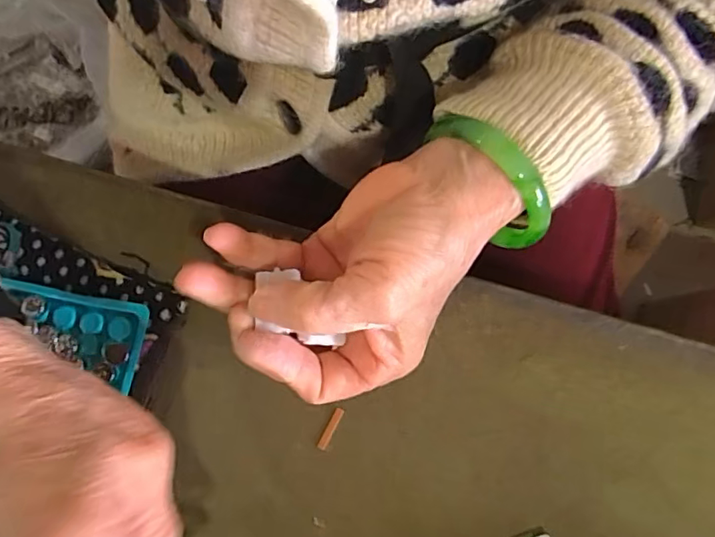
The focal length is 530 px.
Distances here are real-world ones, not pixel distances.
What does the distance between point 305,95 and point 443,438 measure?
0.20 m

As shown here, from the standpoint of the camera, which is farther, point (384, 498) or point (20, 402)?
point (384, 498)

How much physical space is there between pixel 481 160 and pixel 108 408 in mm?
180

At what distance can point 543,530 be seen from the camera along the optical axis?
0.829 ft

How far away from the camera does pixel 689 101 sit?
252 mm

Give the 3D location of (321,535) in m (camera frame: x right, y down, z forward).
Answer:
(-0.017, 0.132, 0.264)

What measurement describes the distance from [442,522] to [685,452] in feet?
0.40

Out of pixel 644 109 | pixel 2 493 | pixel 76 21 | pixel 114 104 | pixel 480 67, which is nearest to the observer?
pixel 2 493

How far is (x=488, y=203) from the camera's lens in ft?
0.73

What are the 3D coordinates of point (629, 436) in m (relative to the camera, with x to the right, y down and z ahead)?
(0.132, 0.081, 0.254)

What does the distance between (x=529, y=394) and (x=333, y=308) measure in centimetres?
12.4

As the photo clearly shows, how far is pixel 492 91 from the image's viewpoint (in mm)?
249

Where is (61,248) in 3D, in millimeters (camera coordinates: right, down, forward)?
(-161, -11, 291)

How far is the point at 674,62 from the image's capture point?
24.4cm

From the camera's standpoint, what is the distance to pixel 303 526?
0.27 metres

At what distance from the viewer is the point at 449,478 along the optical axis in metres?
0.26

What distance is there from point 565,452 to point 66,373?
0.730 ft

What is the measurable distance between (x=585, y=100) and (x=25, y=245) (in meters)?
0.30

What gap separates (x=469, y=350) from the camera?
0.27m

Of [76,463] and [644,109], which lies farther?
[644,109]

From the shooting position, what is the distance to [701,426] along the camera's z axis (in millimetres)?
252

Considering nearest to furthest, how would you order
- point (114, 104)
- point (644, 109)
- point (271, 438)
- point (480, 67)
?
point (644, 109), point (271, 438), point (480, 67), point (114, 104)

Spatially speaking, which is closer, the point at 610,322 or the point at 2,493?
the point at 2,493
